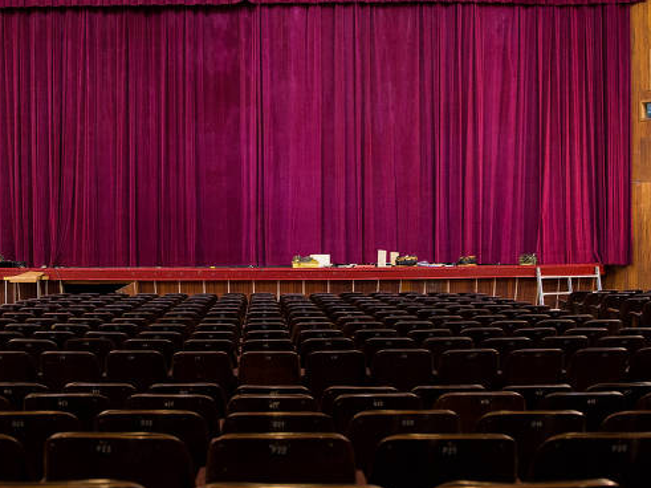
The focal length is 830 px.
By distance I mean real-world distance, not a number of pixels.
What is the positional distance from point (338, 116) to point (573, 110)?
5.93 metres

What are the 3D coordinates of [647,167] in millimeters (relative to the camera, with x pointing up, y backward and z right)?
(1813, -20555, 7710)

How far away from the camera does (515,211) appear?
71.1ft

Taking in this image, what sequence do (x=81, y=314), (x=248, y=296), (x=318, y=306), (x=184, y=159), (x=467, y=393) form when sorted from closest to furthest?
(x=467, y=393), (x=81, y=314), (x=318, y=306), (x=248, y=296), (x=184, y=159)

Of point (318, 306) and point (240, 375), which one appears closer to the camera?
point (240, 375)

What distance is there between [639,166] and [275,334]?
1596cm

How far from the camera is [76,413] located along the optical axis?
413 cm

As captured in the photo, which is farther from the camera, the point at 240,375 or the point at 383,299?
the point at 383,299

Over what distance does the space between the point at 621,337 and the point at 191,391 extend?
12.2 ft

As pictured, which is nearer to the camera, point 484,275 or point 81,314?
point 81,314

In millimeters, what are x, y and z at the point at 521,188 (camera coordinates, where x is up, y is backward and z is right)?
(1396, -21667, 5003)

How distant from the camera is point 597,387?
4778mm

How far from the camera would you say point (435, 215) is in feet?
71.1

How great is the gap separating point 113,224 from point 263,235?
3914mm

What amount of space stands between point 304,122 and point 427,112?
3208 millimetres

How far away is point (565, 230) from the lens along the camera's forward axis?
844 inches

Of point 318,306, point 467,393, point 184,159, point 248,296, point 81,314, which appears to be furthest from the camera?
point 184,159

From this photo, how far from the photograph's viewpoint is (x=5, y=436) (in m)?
2.91

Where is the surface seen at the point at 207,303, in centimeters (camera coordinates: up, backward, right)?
(-88, -1226, -176)

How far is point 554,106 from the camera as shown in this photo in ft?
71.2

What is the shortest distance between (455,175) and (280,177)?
178 inches

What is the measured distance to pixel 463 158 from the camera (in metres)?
21.7

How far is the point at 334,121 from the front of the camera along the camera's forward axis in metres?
21.8
